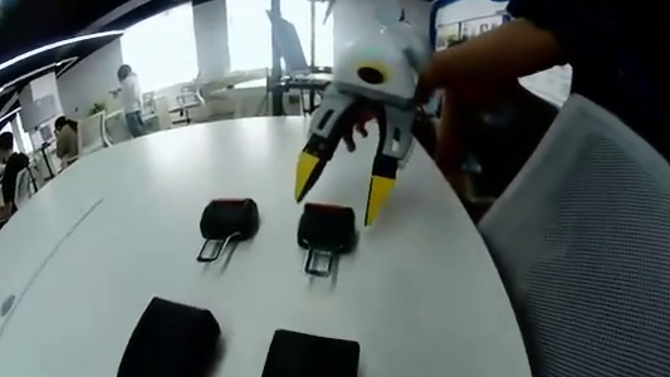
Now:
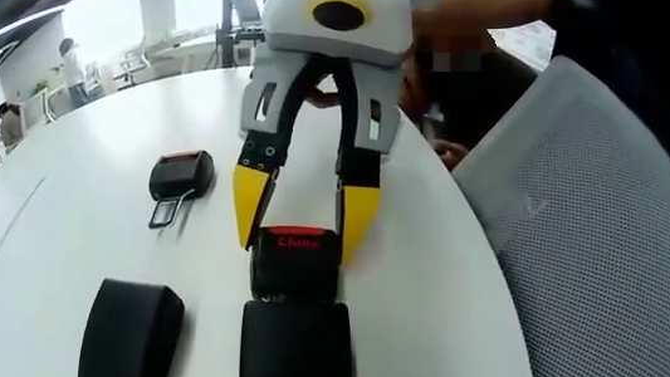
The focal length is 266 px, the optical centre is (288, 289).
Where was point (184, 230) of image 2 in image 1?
[227, 267]
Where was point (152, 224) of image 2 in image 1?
[200, 258]
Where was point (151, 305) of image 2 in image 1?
[192, 324]
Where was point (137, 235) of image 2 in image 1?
[185, 265]
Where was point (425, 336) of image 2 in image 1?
[432, 375]
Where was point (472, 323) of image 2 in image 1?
[480, 366]
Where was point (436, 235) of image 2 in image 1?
[454, 284]
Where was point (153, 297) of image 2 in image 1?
[195, 317]
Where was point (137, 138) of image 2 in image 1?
[191, 178]
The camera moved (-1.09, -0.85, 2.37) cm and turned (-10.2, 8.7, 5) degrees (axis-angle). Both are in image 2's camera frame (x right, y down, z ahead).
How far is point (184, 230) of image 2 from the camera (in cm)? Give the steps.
In image 1: (227, 267)
Lens distortion: too large to triangulate
Estimated depth ≈ 18.8 cm
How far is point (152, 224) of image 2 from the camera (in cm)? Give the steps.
In image 1: (200, 258)
Lens distortion: too large to triangulate
Estimated depth ≈ 18.1 cm
